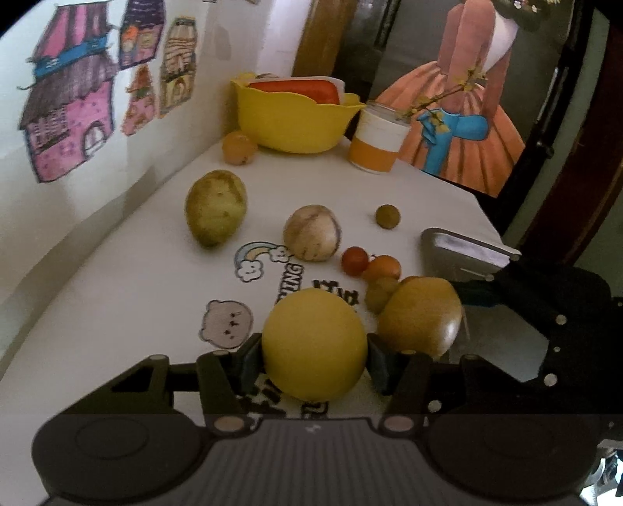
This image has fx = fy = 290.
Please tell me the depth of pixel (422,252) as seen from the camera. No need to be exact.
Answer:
12 in.
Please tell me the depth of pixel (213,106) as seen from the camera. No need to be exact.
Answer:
13 in.
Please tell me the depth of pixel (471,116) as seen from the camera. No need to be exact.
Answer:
28 in.
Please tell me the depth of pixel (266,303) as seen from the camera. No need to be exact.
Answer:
8 in.
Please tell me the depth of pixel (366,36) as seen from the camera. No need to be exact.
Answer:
22 in.
